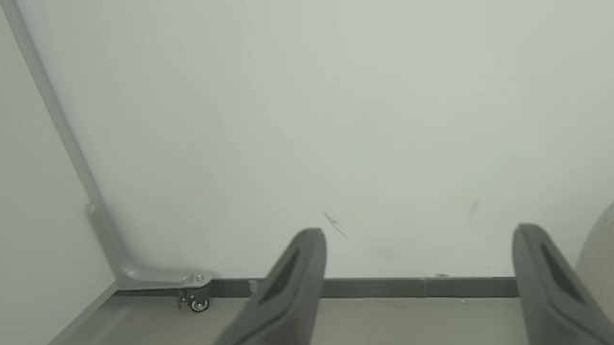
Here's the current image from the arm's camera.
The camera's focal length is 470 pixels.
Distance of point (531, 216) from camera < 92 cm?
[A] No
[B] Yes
B
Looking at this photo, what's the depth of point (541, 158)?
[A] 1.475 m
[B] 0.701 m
B
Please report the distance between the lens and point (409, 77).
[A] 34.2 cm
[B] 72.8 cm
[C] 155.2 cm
B
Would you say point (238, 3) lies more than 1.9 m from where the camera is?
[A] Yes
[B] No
B
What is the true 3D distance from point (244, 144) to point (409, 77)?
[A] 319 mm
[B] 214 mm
A
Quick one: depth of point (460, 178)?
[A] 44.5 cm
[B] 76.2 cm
B
